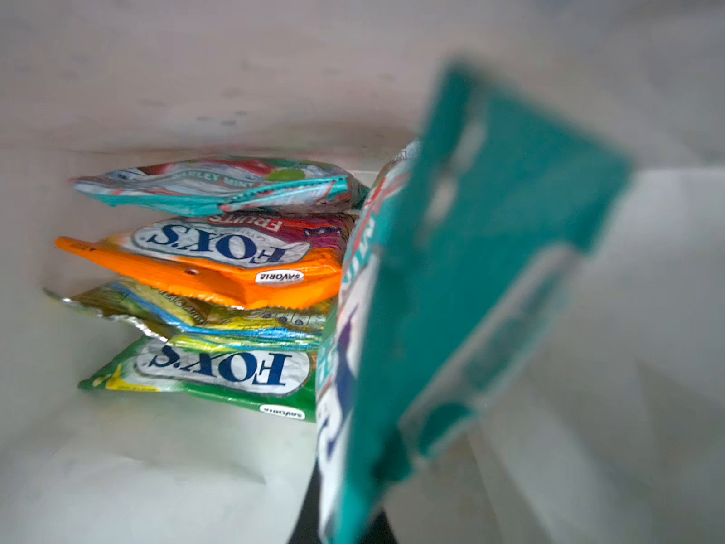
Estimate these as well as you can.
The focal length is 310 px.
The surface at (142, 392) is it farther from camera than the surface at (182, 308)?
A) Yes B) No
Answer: A
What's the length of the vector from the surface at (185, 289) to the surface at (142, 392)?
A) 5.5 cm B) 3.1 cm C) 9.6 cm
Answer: C
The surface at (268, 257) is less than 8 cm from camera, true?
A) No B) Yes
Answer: A
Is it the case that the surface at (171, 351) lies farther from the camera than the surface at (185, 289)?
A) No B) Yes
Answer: B
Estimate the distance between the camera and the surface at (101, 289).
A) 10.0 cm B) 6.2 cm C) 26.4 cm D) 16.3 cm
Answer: D
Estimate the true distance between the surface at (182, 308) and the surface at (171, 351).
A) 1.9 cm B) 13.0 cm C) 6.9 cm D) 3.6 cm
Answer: D
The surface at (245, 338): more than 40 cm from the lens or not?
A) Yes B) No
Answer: B
